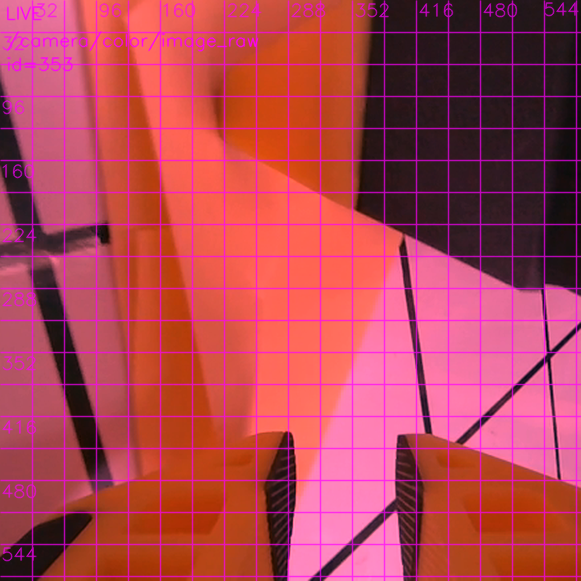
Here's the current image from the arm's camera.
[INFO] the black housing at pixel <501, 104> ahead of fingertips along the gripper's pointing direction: 1.5 centimeters
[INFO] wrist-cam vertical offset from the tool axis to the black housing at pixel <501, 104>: 5.9 centimeters up
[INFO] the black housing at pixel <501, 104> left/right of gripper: right
